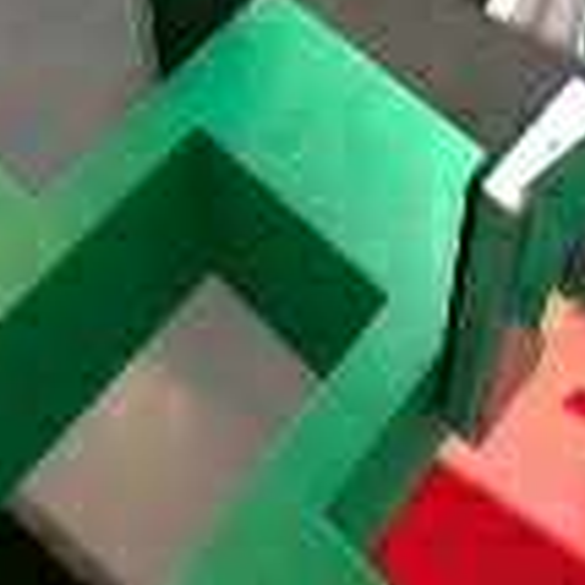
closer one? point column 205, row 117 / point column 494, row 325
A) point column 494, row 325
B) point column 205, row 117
A
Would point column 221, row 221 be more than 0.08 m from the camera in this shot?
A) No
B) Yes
B
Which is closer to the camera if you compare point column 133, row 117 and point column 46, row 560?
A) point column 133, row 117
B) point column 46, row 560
A
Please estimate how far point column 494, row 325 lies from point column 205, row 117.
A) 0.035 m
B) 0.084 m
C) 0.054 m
C
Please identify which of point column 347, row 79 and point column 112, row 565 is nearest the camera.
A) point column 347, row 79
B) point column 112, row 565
A
